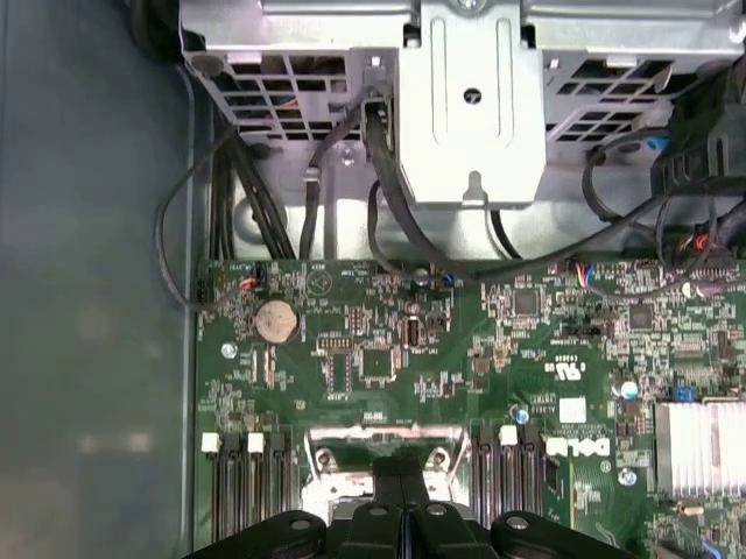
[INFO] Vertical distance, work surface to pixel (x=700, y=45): 0.0cm
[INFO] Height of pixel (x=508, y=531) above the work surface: 3.9cm
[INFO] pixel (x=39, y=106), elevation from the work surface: 2.6cm
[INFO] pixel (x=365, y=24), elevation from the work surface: 0.0cm
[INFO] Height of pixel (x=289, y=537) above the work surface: 4.4cm
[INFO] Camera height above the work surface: 14.5cm
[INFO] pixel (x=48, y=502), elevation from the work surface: 1.5cm
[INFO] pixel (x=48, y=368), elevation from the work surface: 1.8cm
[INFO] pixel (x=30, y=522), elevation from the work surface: 2.1cm
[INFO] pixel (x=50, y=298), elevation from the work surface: 1.8cm
